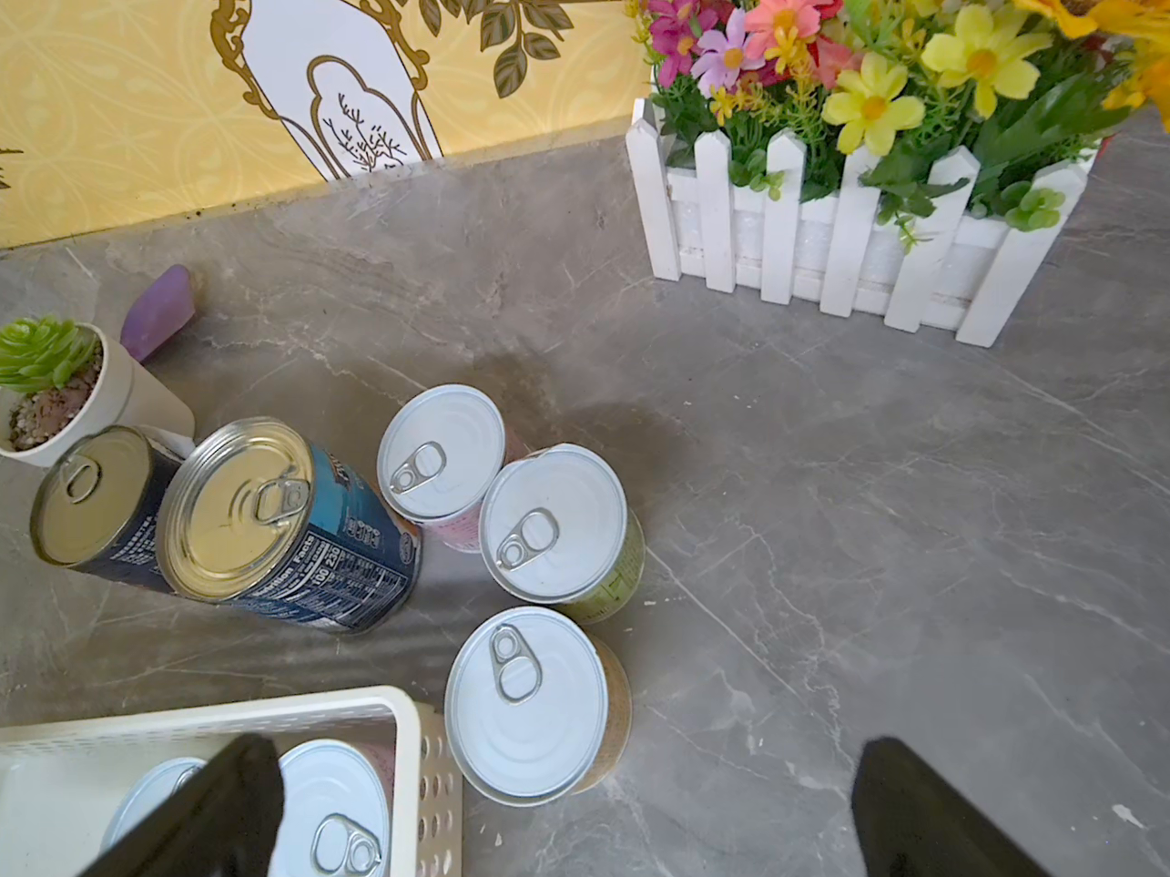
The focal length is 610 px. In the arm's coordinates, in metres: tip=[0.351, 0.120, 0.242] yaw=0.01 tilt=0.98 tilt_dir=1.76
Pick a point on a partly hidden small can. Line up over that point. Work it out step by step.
Partly hidden small can: pixel (539, 701)
Going straight down, the gripper lands at: (683, 772)
Offset right in the picture ≈ -0.056 m
Offset up in the picture ≈ 0.025 m
Picture right, in the arm's axes = (cos(yaw), sin(yaw)) = (cos(0.01), sin(0.01)) = (1.000, 0.010)
Picture up, in the arm's axes = (-sin(yaw), cos(yaw)) = (-0.010, 1.000)
Move = offset right · picture right + offset up · picture up = -0.056 · (1.000, 0.010) + 0.025 · (-0.010, 1.000) = (-0.056, 0.024) m
Goal = tip + move = (0.351, 0.120) + (-0.056, 0.024) = (0.295, 0.144) m
Distance to move = √((-0.056)² + 0.024²) = 0.061 m
Already lined up (within 0.02 m)? 0.061 ≥ 0.02, so no
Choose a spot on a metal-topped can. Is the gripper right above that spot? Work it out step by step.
Metal-topped can: pixel (564, 542)
Going straight down, the gripper lands at: (683, 772)
Offset right in the picture ≈ -0.043 m
Offset up in the picture ≈ 0.091 m
Picture right, in the arm's axes = (cos(yaw), sin(yaw)) = (cos(0.01), sin(0.01)) = (1.000, 0.010)
Picture up, in the arm's axes = (-sin(yaw), cos(yaw)) = (-0.010, 1.000)
Move = offset right · picture right + offset up · picture up = -0.043 · (1.000, 0.010) + 0.091 · (-0.010, 1.000) = (-0.044, 0.091) m
Goal = tip + move = (0.351, 0.120) + (-0.044, 0.091) = (0.307, 0.211) m
Distance to move = √((-0.044)² + 0.091²) = 0.101 m
Lined up (within 0.02 m)? 0.101 ≥ 0.02, so no
